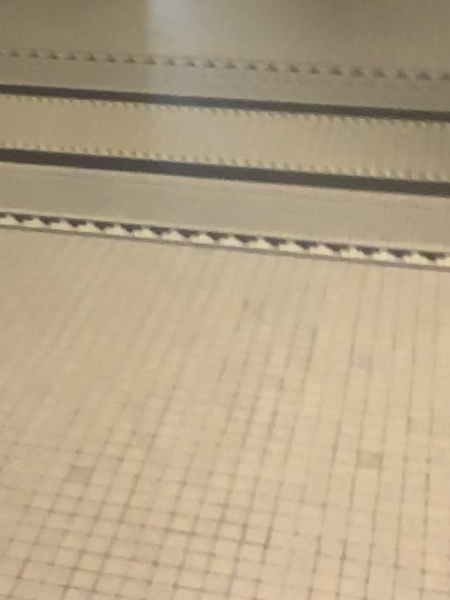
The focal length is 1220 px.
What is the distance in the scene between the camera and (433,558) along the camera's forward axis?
7.22 feet

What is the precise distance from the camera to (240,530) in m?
2.25

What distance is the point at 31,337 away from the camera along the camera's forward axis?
281 cm

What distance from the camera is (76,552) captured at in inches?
86.2

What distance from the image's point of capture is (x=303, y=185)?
11.8 ft

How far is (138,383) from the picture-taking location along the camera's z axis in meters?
2.65

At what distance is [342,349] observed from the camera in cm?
279

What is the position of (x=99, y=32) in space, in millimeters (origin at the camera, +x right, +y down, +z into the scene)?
(-504, -1077, 4821)

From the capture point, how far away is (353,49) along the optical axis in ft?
15.1

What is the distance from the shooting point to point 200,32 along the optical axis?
15.8 feet

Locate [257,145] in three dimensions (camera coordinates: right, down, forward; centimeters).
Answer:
(11, -49, 389)

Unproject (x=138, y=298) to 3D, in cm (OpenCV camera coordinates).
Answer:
(-21, 0, 299)
